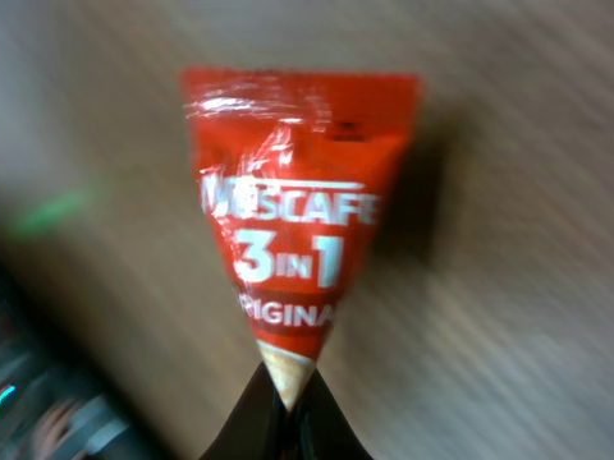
**distance the surface at (498, 23) and the sachet seen at (299, 219)
Measure in centimeters.**
4.5 cm

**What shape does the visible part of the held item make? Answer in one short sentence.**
It is wide at the top and narrows to a point at the bottom, like an upside-down triangle.

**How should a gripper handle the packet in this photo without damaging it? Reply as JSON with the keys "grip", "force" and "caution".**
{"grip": "pinch it between the fingers", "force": "gentle but firm enough that it does not slip", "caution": "avoid squeezing or twisting hard, as the thin wrapper could tear and spill its contents"}

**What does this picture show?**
A red Nescafe 3 in 1 sachet is pinched at one end by a dark gripper, with a blurry brownish-grey surface behind it.

